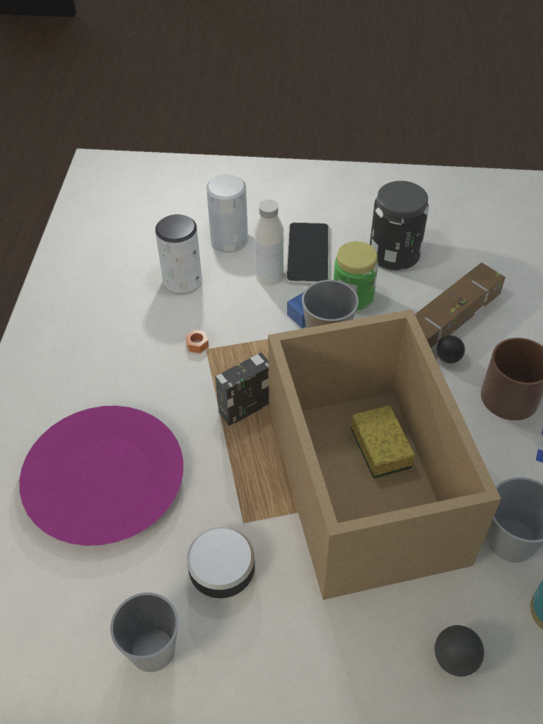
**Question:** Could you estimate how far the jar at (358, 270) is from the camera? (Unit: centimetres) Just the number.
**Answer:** 126.0

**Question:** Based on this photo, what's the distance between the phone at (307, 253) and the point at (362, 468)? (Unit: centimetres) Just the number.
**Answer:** 43.7

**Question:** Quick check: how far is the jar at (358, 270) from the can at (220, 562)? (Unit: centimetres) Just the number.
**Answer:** 50.2

